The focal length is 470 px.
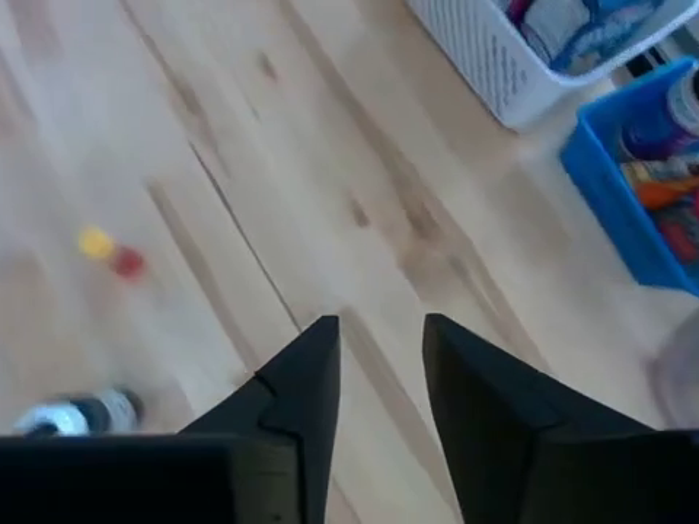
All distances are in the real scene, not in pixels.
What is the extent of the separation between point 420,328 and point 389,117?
0.168m

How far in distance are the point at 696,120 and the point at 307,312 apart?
0.289 metres

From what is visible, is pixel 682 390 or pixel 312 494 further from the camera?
pixel 682 390

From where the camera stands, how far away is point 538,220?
1.222 ft

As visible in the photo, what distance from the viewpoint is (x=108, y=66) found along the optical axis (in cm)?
36.4

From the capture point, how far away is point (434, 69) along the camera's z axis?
1.286ft

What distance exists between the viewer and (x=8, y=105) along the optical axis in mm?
350

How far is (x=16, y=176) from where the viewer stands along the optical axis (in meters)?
0.339

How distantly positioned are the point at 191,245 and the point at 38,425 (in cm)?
15.3

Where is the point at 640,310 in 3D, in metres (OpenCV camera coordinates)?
(0.224, 0.038, 0.365)

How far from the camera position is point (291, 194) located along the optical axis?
14.06 inches

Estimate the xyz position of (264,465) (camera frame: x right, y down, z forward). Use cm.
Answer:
(-0.8, 1.9, 4.5)

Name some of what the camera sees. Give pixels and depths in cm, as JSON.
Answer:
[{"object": "blue bin", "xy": [679, 219], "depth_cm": 31.7}]

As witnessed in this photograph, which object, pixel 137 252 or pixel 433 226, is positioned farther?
pixel 433 226

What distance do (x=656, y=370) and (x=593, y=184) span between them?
0.486ft

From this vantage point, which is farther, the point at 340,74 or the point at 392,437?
the point at 340,74

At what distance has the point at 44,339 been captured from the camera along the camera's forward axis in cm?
31.8

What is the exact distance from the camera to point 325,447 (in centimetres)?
8.3
